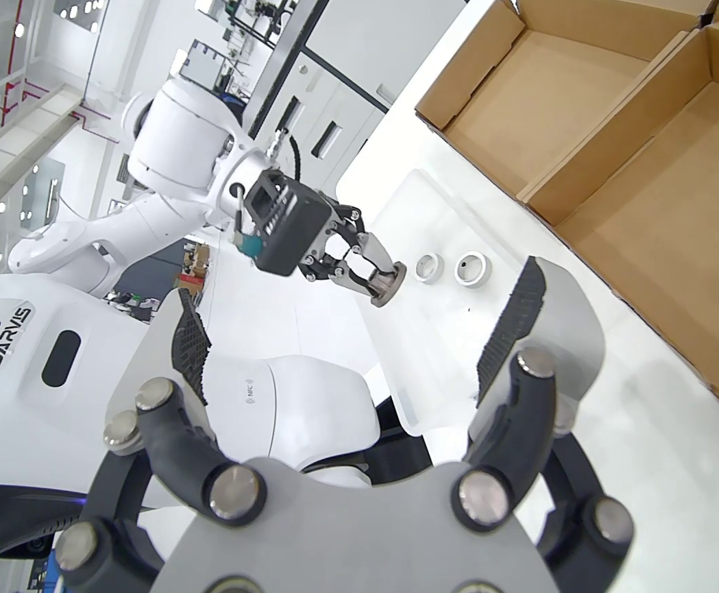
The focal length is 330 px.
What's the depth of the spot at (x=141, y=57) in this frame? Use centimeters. 442.3 cm.
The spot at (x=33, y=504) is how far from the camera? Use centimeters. 29.6 cm.
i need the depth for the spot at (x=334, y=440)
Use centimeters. 50.8 cm.
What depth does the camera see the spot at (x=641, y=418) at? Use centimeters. 27.3 cm.
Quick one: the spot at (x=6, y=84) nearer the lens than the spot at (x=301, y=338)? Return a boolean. False
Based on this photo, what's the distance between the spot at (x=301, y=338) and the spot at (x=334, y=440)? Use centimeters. 188.4 cm.
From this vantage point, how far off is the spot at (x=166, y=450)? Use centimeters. 6.7 cm.
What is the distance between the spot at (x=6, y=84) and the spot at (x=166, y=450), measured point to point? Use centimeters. 741.0 cm.
